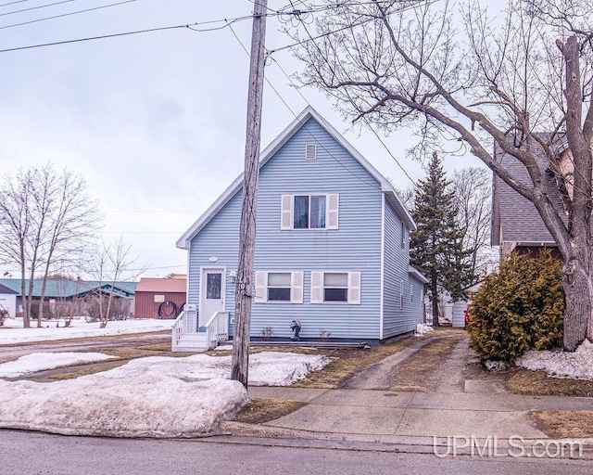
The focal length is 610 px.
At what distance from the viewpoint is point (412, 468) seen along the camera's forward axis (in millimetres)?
6426

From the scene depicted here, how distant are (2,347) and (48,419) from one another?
46.6ft

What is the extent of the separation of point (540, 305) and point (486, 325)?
114cm

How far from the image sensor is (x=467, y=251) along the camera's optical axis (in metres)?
41.4

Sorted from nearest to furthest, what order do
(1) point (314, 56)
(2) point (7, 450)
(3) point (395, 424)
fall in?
(2) point (7, 450)
(3) point (395, 424)
(1) point (314, 56)

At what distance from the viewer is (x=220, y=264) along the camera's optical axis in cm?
2088

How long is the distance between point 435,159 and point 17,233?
89.1 feet

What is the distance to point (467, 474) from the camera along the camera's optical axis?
20.2ft

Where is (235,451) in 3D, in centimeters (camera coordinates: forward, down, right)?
(726, 254, -72)

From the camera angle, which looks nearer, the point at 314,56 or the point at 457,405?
the point at 457,405

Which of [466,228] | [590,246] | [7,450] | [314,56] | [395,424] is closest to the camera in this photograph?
[7,450]

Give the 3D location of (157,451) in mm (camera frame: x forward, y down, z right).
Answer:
(7211, 2523, -1636)

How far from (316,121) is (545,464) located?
50.2ft

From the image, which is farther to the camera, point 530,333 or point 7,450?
point 530,333

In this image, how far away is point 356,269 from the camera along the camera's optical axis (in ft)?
65.1

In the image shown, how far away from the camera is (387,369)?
1425 cm

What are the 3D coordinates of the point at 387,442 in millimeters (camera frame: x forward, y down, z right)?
(7637, 2567, 1142)

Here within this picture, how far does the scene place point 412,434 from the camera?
7.94 meters

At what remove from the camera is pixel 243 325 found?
9.80 meters

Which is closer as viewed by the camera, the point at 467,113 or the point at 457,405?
the point at 457,405

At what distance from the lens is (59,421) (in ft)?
28.1

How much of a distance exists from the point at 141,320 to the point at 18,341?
80.4 feet

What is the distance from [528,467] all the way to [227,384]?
4.56 meters
